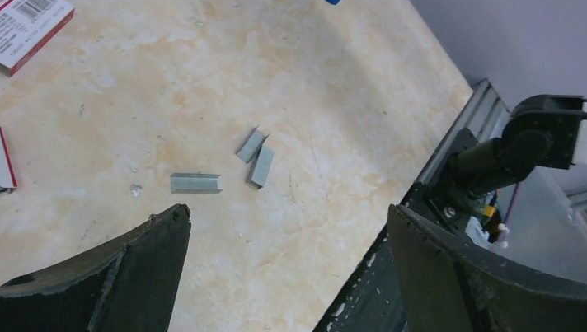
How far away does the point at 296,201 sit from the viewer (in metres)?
0.314

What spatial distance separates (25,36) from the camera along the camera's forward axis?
0.722ft

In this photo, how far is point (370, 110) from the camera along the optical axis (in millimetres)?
432

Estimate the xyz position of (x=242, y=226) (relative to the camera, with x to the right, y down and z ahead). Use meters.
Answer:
(-0.039, 0.047, 0.273)

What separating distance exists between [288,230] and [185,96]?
0.138 m

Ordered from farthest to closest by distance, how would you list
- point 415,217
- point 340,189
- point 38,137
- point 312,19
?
1. point 312,19
2. point 340,189
3. point 38,137
4. point 415,217

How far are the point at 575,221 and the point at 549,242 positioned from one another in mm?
157

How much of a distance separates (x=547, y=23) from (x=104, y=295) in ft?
2.478

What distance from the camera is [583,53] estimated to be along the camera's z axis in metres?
0.596

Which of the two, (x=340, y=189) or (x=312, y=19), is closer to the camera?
(x=340, y=189)

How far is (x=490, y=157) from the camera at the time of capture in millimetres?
424

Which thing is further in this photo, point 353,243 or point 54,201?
point 353,243

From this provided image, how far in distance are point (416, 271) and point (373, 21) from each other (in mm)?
483

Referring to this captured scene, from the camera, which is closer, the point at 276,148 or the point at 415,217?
the point at 415,217

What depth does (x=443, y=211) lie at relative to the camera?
1.390 ft

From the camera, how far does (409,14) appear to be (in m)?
0.608

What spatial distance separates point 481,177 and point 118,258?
1.452ft

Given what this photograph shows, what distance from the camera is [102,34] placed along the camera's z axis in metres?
0.264

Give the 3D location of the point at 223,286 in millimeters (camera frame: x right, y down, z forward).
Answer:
(-49, 84, 248)

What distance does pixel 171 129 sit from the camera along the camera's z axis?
268 millimetres

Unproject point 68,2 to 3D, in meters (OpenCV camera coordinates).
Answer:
(-0.166, -0.121, 0.257)

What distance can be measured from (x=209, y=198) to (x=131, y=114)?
0.083 metres

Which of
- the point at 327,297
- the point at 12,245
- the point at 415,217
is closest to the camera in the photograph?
the point at 415,217
